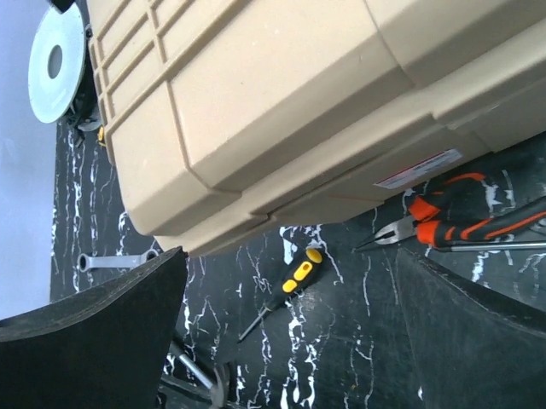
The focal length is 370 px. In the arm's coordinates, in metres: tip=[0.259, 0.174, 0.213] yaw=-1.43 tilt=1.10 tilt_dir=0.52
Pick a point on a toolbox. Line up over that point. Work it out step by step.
Toolbox: pixel (287, 106)
Going straight down, the gripper lands at: (429, 249)
Error right in the image ~ 0.011 m (measured in the arm's xy plane; from this camera angle, the point appears left of the landing spot)
Error up in the image ~ 0.054 m
Image right, in the arm's axes = (cos(yaw), sin(yaw)) = (cos(-1.43), sin(-1.43)) = (0.140, -0.990)
Image up, in the arm's axes = (-sin(yaw), cos(yaw)) = (0.990, 0.140)
Move = error right * image right + error up * image up = 0.011 * (0.140, -0.990) + 0.054 * (0.990, 0.140) = (0.055, -0.003) m
New position = tip + move = (0.259, 0.174) + (0.055, -0.003) = (0.314, 0.171) m
Length of the move = sqrt(0.055**2 + (-0.003)**2) = 0.055 m
Lined up already (within 0.02 m)? 0.055 >= 0.02, so no
